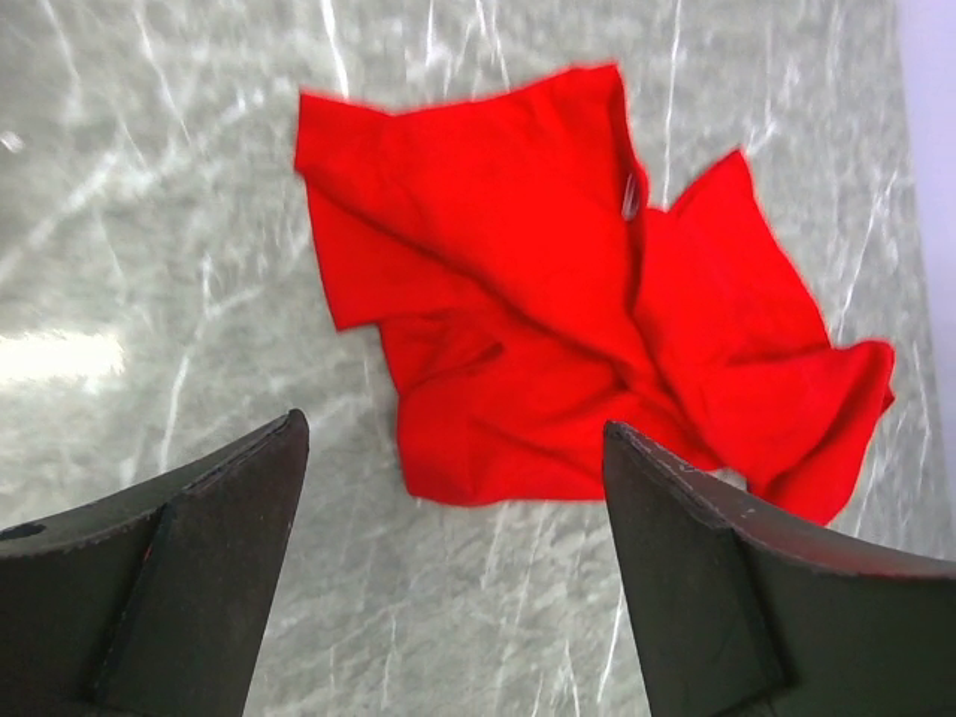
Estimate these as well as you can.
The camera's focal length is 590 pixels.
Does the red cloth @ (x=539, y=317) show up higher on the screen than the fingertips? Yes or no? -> yes
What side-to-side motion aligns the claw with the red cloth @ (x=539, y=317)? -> right: 4.0 cm
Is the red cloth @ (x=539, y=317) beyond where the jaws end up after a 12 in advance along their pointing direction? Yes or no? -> no
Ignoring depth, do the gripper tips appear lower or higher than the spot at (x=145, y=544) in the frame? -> higher
